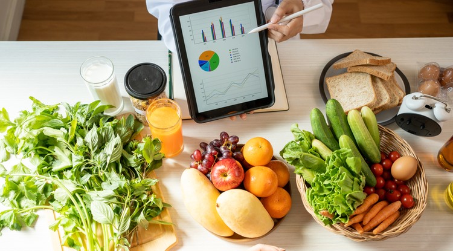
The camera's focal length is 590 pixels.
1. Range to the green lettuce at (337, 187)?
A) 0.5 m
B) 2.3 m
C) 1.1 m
C
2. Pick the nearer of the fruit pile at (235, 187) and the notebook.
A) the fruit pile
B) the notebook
A
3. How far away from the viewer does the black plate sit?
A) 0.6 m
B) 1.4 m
B
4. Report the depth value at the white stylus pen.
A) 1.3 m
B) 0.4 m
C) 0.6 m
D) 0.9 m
A
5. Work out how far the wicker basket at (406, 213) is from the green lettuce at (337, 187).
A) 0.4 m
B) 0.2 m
B
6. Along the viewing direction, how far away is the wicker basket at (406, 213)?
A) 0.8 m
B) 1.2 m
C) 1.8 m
B
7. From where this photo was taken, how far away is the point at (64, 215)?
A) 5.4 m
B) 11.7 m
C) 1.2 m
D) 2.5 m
C
